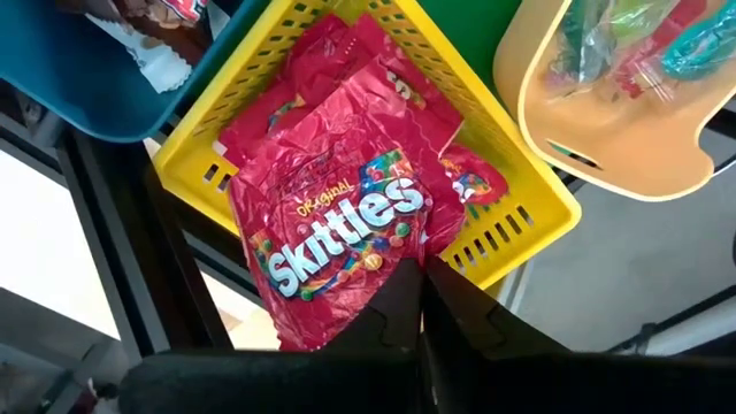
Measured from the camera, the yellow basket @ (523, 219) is 19.1cm away.
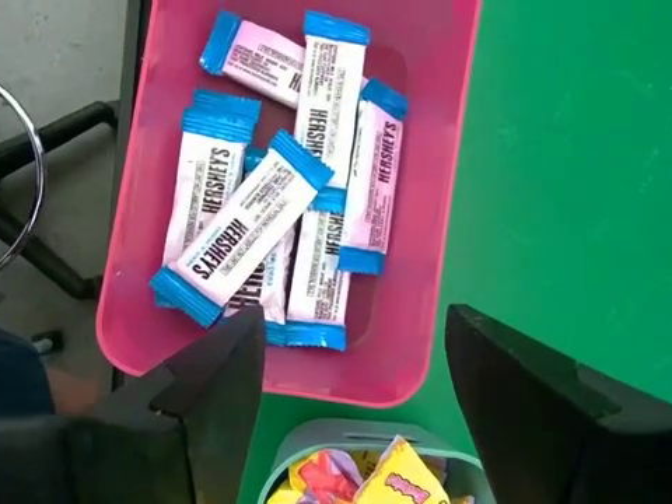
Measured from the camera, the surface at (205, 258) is 20.3cm away.
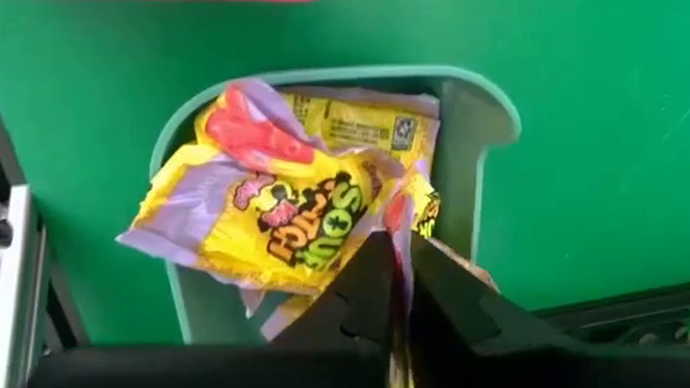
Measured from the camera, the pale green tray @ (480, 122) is 14.2cm away.
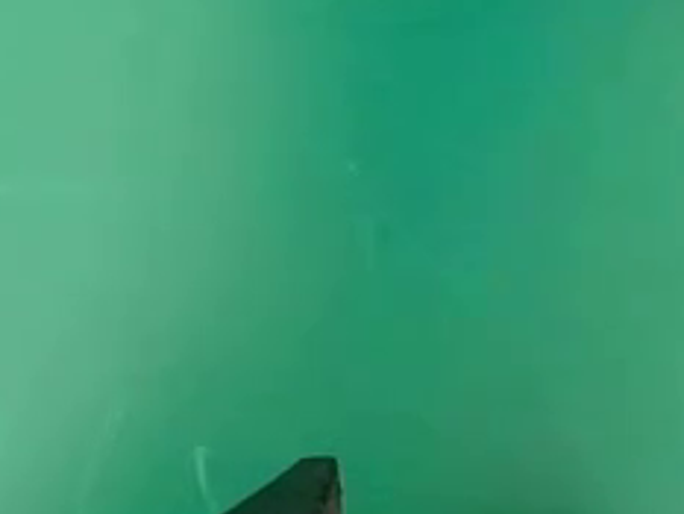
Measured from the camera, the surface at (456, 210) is 25.8cm away.
